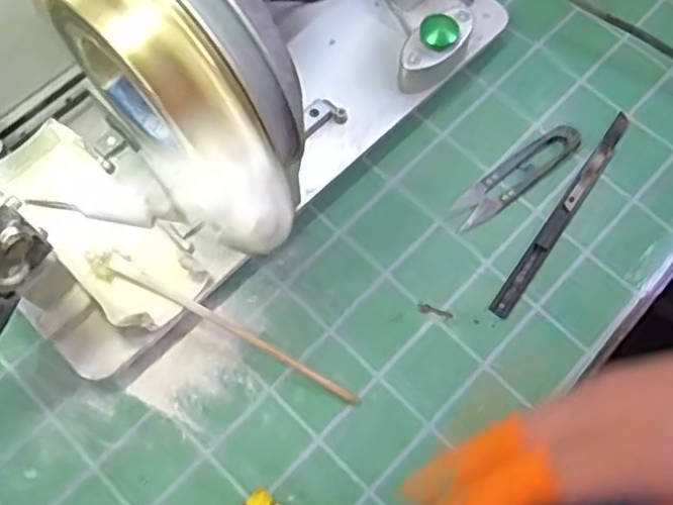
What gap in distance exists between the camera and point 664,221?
0.42m

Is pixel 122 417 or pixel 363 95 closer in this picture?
pixel 122 417

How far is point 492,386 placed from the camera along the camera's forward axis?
1.259 ft

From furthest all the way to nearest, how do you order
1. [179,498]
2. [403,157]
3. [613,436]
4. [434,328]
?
[403,157] → [434,328] → [179,498] → [613,436]

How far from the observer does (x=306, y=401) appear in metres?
0.38

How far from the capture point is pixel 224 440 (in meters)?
0.37

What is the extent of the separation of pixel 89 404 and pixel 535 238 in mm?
277

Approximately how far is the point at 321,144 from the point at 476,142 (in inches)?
4.09

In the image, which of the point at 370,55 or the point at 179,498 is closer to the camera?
the point at 179,498

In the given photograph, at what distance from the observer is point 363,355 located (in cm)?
38.9

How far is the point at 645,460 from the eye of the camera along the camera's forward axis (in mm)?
263

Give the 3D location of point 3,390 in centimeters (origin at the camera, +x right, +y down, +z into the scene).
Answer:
(-18.7, 7.7, 38.1)

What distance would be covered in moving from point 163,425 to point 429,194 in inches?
8.25

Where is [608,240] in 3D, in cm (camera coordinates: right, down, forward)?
(16.6, -0.7, 41.3)

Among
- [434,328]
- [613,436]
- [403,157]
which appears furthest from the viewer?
[403,157]

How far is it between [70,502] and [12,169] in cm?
18.2

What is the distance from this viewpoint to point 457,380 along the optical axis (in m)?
0.39

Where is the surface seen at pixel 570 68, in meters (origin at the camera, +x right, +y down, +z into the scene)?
(0.158, -0.125, 0.459)

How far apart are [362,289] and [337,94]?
124mm

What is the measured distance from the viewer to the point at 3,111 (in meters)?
0.40

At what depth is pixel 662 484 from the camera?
0.26 metres

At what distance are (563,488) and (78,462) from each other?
0.821 feet

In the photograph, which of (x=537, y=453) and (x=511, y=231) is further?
(x=511, y=231)
